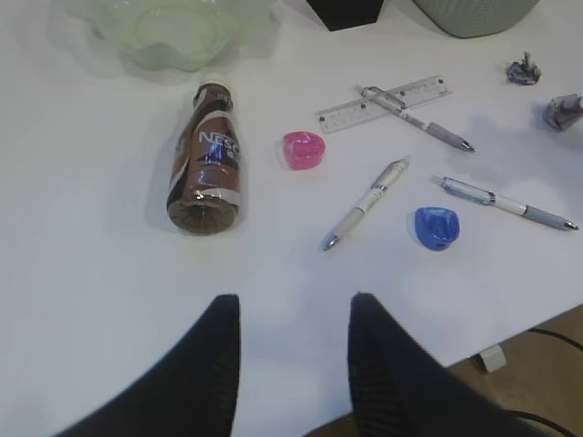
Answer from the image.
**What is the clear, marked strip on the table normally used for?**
Measuring and drawing straight lines

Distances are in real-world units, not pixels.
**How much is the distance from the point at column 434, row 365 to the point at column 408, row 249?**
35.7 centimeters

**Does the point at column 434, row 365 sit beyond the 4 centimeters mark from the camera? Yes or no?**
yes

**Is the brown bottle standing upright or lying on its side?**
The brown bottle is lying on its side.

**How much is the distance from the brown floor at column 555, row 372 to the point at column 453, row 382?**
127.5 centimeters

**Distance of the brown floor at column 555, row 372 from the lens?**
115.2 centimeters

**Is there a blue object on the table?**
Yes, there is.

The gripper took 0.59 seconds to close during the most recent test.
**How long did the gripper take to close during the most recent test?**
0.59 seconds

